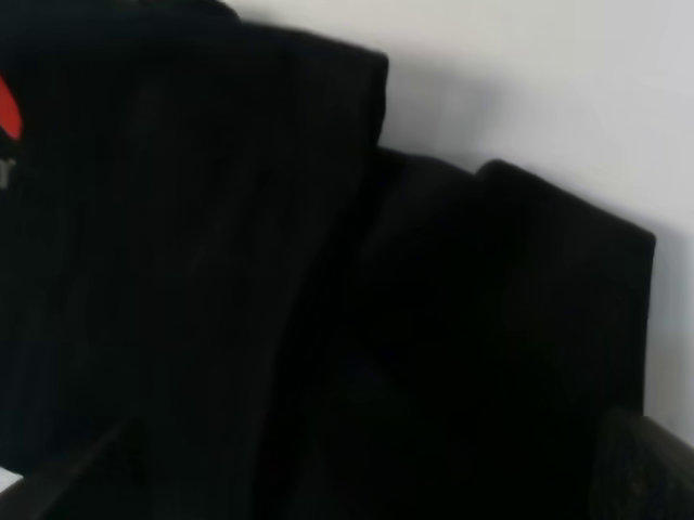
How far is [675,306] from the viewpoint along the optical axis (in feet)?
0.575
